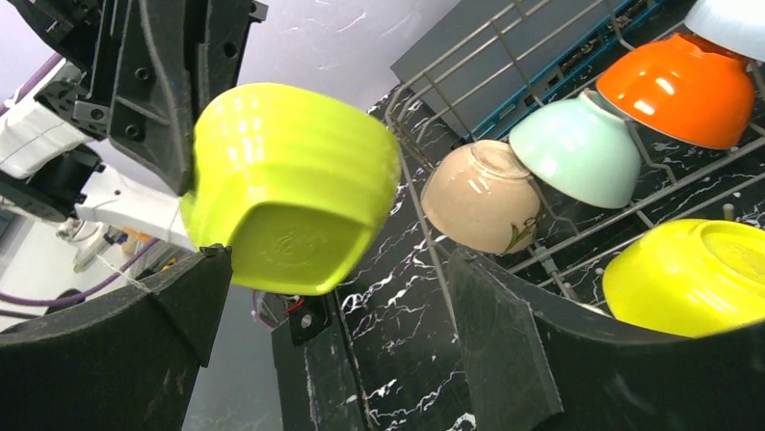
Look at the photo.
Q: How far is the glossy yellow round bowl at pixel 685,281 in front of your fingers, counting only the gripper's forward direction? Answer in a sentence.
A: The axial distance from the jaws to the glossy yellow round bowl at pixel 685,281 is 2.4 cm.
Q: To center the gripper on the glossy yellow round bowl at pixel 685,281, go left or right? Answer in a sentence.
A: The glossy yellow round bowl at pixel 685,281 is positioned to the gripper's right.
